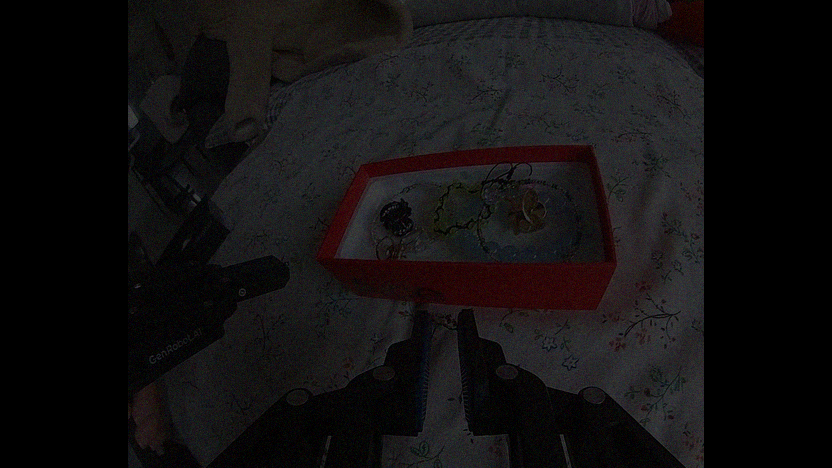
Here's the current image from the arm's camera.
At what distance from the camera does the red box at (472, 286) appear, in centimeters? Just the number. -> 15.4
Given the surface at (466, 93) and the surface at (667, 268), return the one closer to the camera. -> surface at (667, 268)
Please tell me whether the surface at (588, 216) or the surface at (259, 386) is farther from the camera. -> surface at (259, 386)
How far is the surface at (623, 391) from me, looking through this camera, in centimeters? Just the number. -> 11.1
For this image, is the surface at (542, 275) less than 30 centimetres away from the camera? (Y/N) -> Y
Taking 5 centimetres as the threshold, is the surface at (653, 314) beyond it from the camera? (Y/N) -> Y
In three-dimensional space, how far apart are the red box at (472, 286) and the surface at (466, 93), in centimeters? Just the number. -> 32.5
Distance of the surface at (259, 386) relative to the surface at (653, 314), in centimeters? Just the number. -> 30.5
